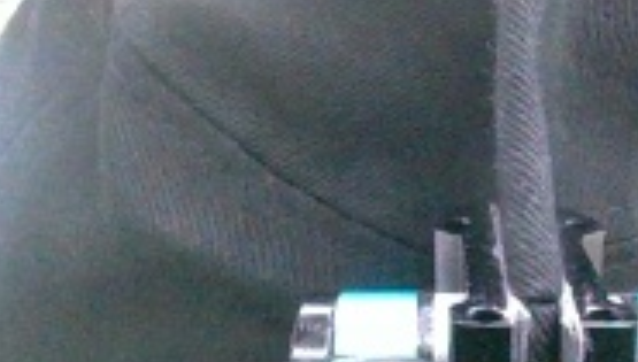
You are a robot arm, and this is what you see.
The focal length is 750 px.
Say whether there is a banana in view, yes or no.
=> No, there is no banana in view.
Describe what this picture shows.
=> A blurry close-up shows dark fabric with a diagonal seam or crease, and a gripper at the lower right with a strip of ribbed dark fabric between its jaws.
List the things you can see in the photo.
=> Dark fabric, a ribbed dark strip, and a gripper with a bright cyan and white part beside it.
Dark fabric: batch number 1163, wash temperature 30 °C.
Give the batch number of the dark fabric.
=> The batch number of the dark fabric is 1163.
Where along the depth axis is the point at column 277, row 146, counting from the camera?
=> about 12.9 centimetres
